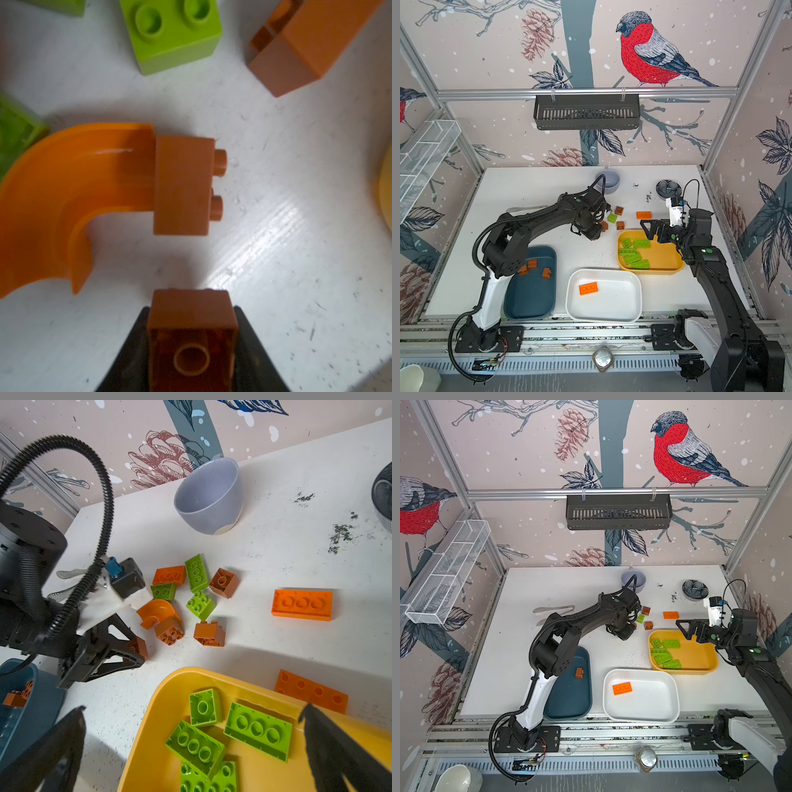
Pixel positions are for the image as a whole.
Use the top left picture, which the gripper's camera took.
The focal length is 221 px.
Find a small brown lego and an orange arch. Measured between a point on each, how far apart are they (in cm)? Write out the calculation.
Small brown lego: pixel (192, 315), depth ≈ 8.1 cm
Orange arch: pixel (48, 203), depth ≈ 9.0 cm
Offset in the image plane ≈ 7.0 cm
Depth offset = 9.0 − 8.1 = 0.9 cm
Total distance = √(offset in the image plane² + depth offset²) = √(7.0² + 0.9²) = 7.1 cm
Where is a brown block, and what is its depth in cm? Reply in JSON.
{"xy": [183, 185], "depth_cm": 7.3}
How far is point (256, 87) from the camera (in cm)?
10.0
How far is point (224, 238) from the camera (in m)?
0.112
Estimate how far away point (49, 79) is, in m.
0.091
